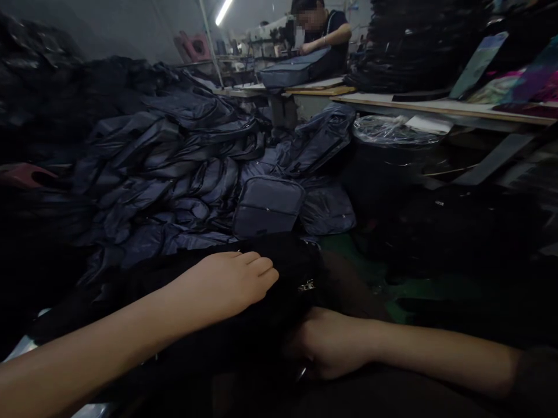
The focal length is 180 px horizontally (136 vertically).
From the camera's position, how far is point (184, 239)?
3.252ft

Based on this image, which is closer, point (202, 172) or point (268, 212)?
point (268, 212)

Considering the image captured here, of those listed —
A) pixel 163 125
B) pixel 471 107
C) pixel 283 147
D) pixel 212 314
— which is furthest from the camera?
pixel 283 147

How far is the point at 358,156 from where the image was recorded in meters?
0.92

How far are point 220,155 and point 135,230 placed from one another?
34.33 inches

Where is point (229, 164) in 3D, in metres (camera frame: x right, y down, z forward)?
(-0.316, -0.379, 1.197)

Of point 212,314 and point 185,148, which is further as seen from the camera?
point 185,148

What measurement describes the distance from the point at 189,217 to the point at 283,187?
2.034 feet

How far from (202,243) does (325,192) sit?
0.79m

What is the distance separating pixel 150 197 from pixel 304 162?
0.94 m

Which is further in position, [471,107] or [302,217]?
[302,217]

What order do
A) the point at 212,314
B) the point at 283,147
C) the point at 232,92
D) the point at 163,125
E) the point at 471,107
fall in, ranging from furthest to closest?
1. the point at 232,92
2. the point at 283,147
3. the point at 163,125
4. the point at 471,107
5. the point at 212,314

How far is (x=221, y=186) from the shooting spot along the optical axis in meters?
1.12

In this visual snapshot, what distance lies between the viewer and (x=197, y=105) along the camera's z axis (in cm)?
114.1

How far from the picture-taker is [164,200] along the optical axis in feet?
3.84

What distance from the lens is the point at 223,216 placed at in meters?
1.12

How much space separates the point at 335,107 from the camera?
2.808 feet

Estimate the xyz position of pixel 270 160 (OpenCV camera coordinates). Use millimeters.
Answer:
(-56, -437, 1251)

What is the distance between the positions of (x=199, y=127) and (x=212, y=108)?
16.7 centimetres

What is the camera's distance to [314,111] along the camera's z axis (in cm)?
108.6

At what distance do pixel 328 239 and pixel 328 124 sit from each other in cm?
78.1

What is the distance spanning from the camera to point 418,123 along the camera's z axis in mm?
682

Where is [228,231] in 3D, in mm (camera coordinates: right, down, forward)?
(-310, 181, 1141)
